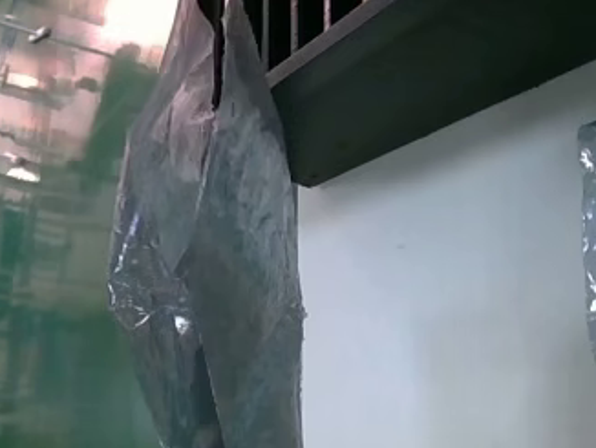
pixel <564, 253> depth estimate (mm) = 473
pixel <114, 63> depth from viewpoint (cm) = 384.8
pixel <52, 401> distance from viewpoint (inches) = 150.9
